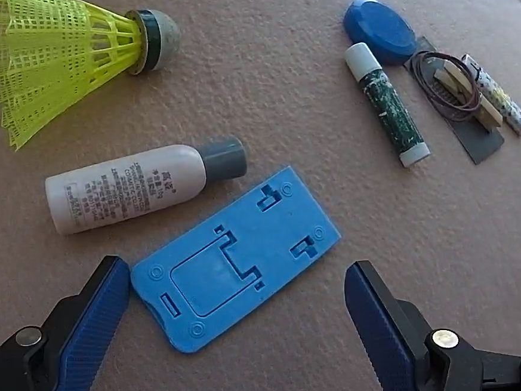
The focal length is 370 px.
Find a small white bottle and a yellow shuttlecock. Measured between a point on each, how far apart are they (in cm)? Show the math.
Small white bottle: at (121, 188), depth ≈ 11.5 cm
Yellow shuttlecock: at (55, 46), depth ≈ 10.1 cm
Offset across the image ≈ 4.9 cm
Depth offset = 11.5 - 10.1 = 1.4 cm
Distance = sqrt(offset across the image^2 + depth offset^2) = sqrt(4.9^2 + 1.4^2) = 5.1 cm
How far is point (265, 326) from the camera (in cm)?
12.8
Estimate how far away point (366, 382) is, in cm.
12.9
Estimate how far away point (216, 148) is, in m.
0.133
